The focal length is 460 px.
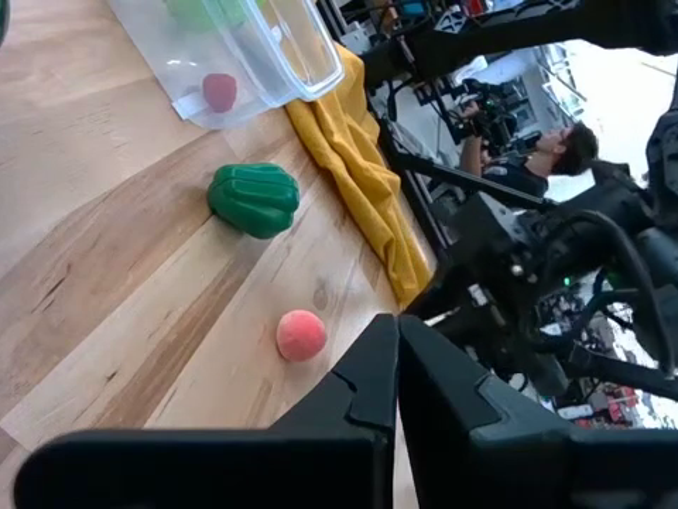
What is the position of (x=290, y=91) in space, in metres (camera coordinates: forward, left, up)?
(0.263, 0.027, 0.093)

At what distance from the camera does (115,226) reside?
22.3 cm

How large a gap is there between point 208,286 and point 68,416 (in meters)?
0.10

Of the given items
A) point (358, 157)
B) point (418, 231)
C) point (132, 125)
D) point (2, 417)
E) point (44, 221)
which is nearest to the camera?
point (2, 417)

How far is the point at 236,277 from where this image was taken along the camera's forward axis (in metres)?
0.29

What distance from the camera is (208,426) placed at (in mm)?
232

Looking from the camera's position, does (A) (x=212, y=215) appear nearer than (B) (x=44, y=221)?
No

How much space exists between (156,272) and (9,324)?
7.5 cm

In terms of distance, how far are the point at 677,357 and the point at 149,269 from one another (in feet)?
1.07

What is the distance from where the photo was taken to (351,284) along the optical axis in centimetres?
45.3

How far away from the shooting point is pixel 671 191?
327 millimetres

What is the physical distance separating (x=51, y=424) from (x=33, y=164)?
10.6 centimetres

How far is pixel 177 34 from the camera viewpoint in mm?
264

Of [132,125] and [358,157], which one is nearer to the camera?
[132,125]

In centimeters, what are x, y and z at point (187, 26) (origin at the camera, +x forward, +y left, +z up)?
(25.9, 8.4, 12.7)

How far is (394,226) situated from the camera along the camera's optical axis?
55.6 centimetres

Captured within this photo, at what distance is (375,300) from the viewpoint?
492 millimetres
